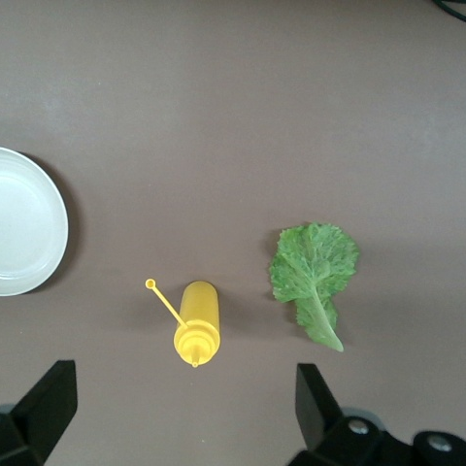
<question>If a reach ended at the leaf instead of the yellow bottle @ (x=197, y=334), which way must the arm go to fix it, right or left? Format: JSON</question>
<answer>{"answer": "left"}</answer>
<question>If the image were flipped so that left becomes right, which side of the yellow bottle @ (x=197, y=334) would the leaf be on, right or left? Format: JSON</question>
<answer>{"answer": "left"}</answer>
